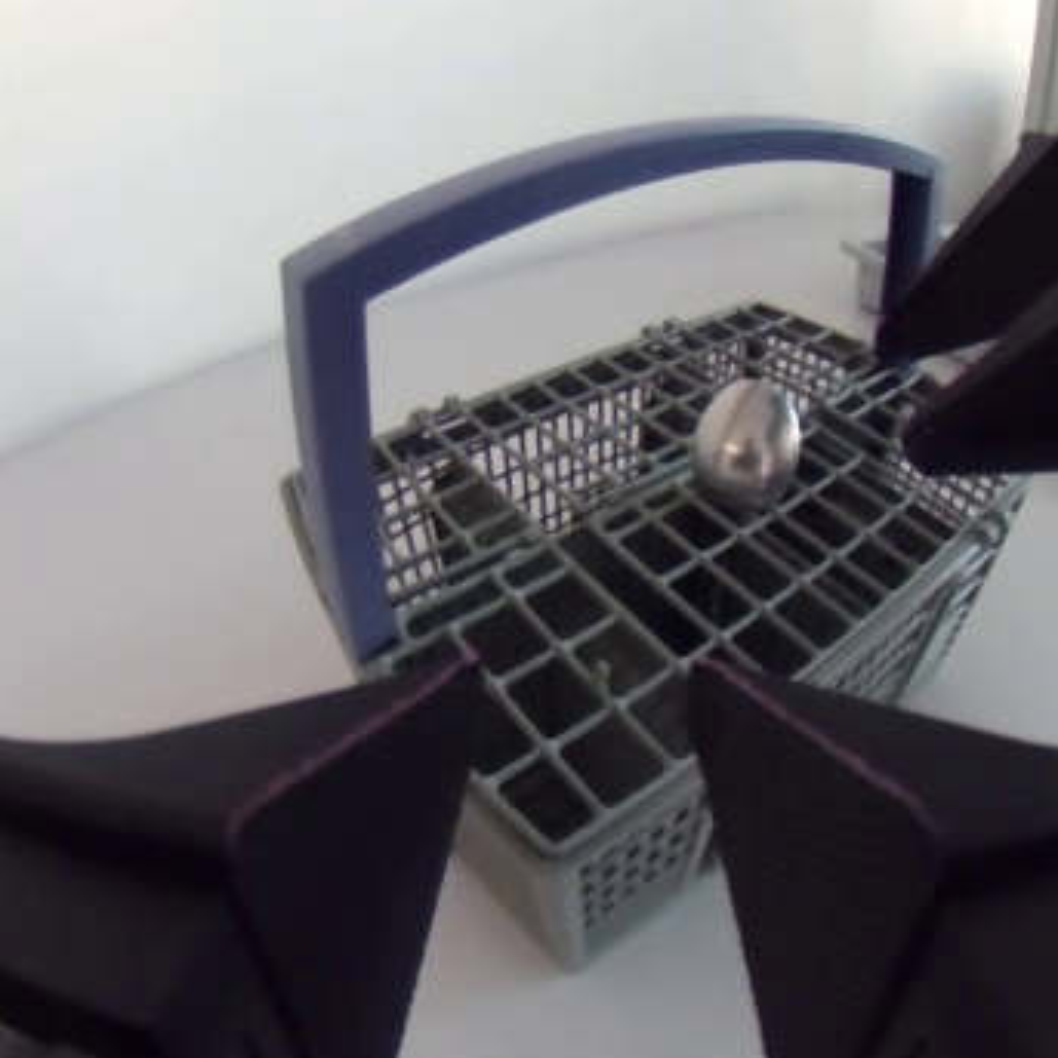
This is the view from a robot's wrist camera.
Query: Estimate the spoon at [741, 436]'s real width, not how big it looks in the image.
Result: Approximately 2.9cm.
